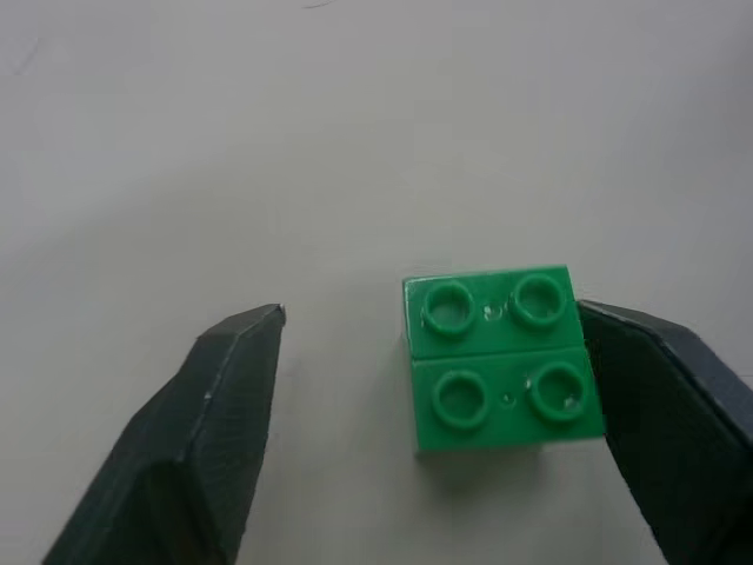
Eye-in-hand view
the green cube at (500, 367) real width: 3.0 centimeters
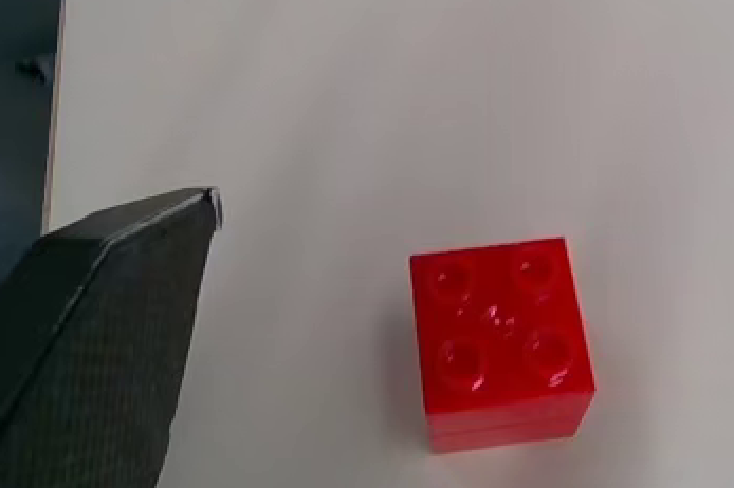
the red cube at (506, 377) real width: 3.0 centimeters
